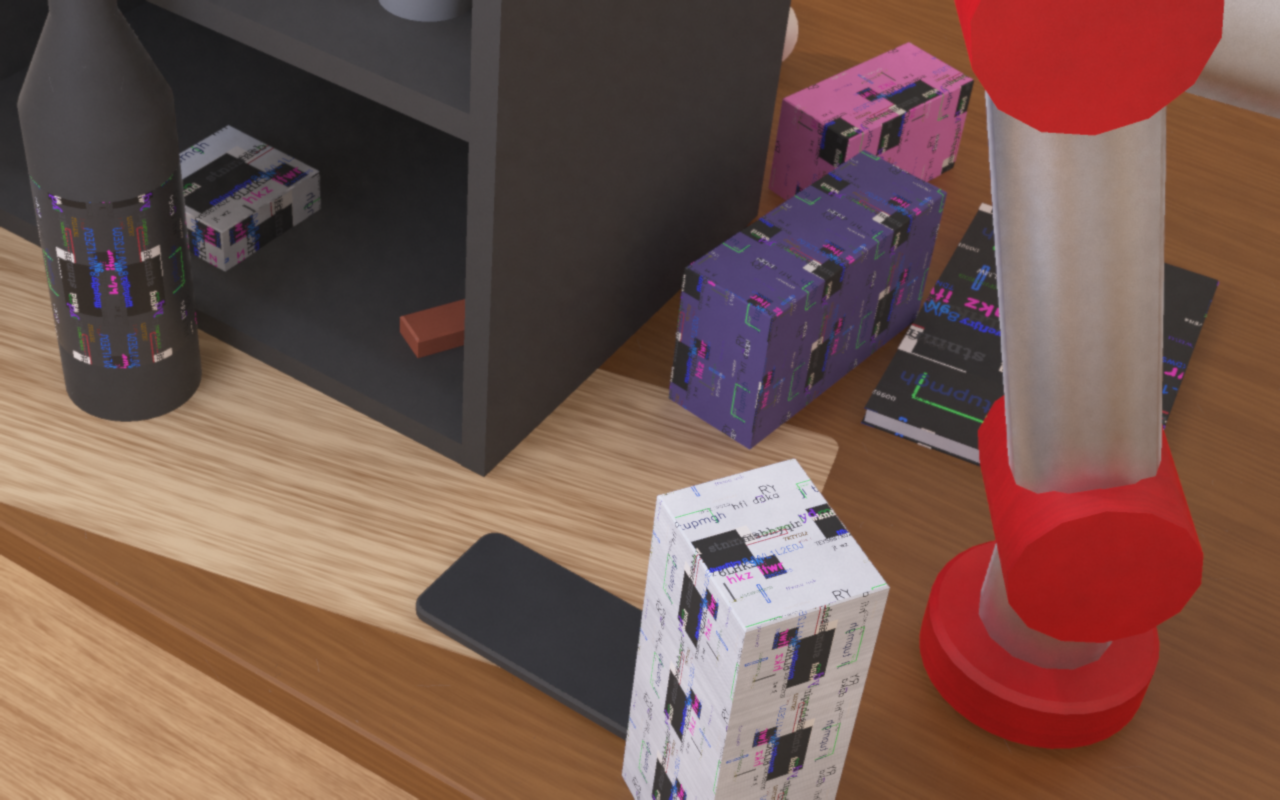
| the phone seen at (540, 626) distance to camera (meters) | 0.911 |
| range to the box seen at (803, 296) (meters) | 0.985 |
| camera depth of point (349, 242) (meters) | 1.120 |
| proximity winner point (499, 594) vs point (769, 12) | point (499, 594) |
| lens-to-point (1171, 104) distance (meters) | 1.356 |
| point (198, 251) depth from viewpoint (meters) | 1.093 |
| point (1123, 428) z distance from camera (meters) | 0.780 |
